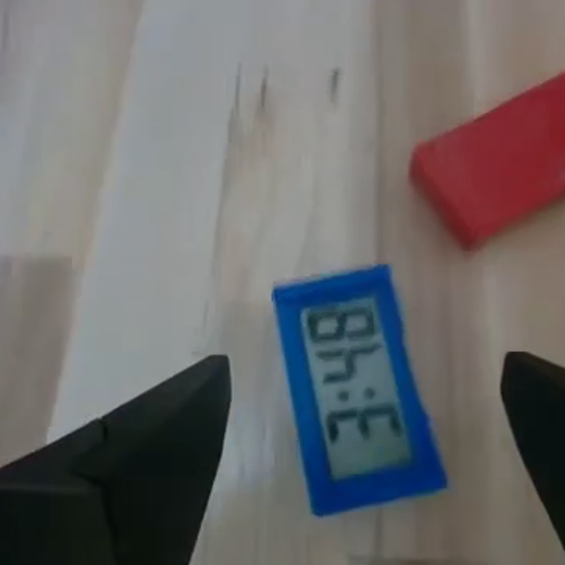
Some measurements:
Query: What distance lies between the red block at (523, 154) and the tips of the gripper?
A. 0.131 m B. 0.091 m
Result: B. 0.091 m
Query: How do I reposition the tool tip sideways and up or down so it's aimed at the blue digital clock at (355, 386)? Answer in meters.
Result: 0.002 m left, 0.017 m down.
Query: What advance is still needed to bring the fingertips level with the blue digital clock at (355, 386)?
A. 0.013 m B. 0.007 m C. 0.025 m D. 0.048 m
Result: C. 0.025 m
